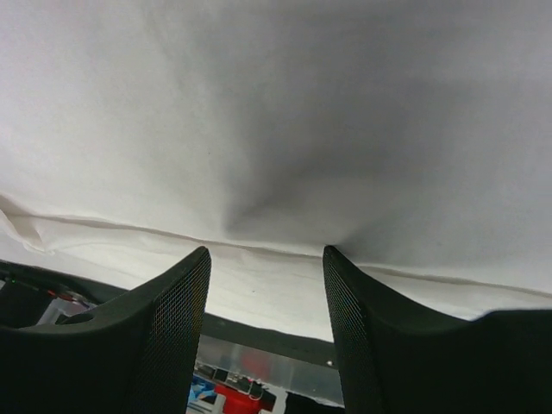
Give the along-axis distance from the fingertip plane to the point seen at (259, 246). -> 1.0 centimetres.
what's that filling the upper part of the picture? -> it looks like a piece of white or light grey fabric.
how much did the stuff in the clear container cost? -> can't tell from a photo.
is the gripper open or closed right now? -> it's open, with a clear gap between the two black fingers.
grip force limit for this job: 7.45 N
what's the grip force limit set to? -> the grip force limit is 7.45 N.
